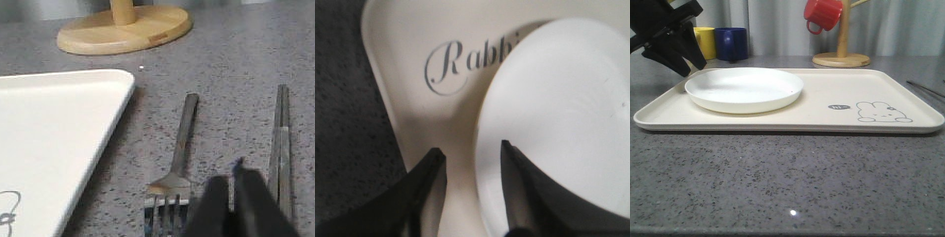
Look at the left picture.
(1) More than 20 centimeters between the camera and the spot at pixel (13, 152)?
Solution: Yes.
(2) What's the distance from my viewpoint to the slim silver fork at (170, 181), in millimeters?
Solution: The camera is 287 millimeters from the slim silver fork at (170, 181).
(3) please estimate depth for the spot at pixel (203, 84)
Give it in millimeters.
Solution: 436 millimeters or so.
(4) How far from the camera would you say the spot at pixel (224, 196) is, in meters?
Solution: I'd say 0.102 meters.
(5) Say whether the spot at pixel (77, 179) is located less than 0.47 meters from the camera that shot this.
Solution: Yes.
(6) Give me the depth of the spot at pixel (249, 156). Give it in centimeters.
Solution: Estimated at 32.6 centimeters.
